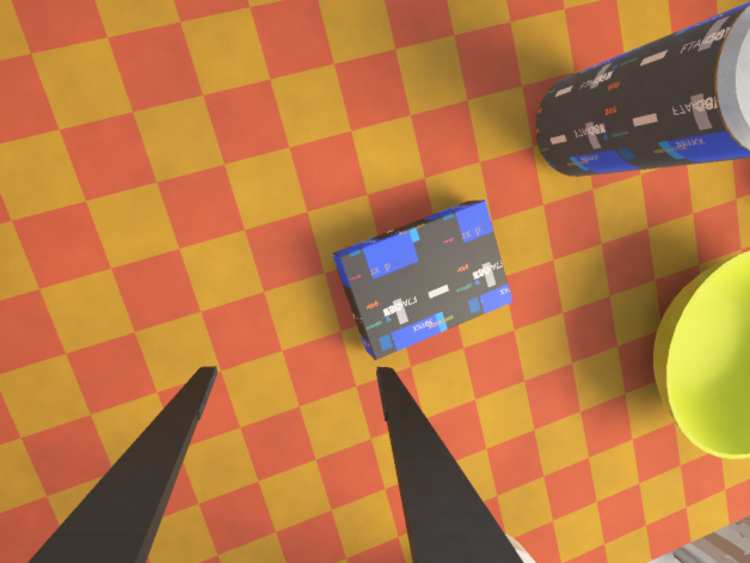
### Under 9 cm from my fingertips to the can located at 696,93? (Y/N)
N.

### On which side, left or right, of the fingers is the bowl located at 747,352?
The side of the gripper that the bowl located at 747,352 is on is the right.

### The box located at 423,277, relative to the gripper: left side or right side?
In the photo, the box located at 423,277 is found to the right of the gripper.

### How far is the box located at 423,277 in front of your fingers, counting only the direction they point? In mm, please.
Moving straight along its axis, the tool tip reaches the level of the box located at 423,277 after 102 mm.

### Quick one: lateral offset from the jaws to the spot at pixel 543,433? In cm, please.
The lateral move that lines the hand up with the spot at pixel 543,433 is 17.4 cm to the right.

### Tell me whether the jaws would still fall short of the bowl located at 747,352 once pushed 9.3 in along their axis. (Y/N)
N.

